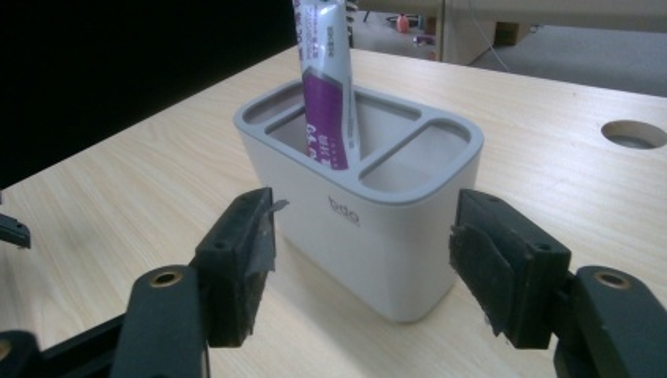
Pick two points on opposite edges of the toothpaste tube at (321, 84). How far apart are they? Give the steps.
Real size ≈ 2.9 cm
Edge pixels: (304, 86), (351, 82)
Size in pixels = √((351 − 304)² + (86 − 82)²) = 47 px
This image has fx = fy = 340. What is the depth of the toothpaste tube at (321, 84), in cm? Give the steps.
Distance = focal length × real size / size in pixels = 340 × 2.9 / 47 = 21.0 cm
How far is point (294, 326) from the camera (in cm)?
22.9
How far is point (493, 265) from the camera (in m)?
0.079
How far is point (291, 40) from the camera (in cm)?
67.5
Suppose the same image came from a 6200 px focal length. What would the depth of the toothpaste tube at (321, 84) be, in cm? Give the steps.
Distance = focal length × real size / size in pixels = 6200 × 2.9 / 47 = 382.6 cm
